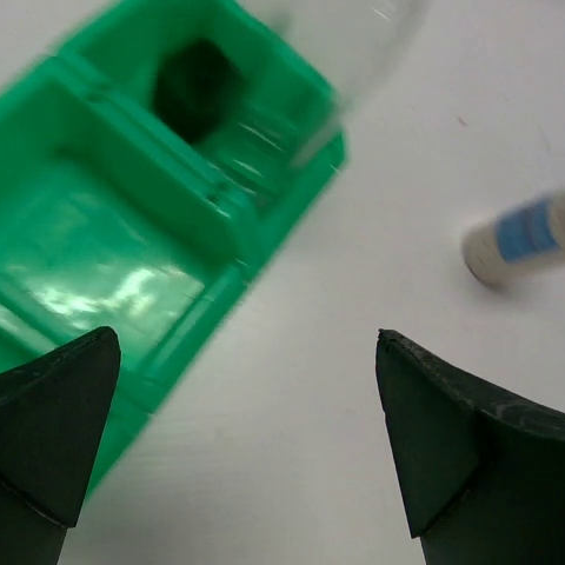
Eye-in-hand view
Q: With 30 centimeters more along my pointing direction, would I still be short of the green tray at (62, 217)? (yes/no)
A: no
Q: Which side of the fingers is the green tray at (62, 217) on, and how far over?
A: Estimate: 5.2 inches left.
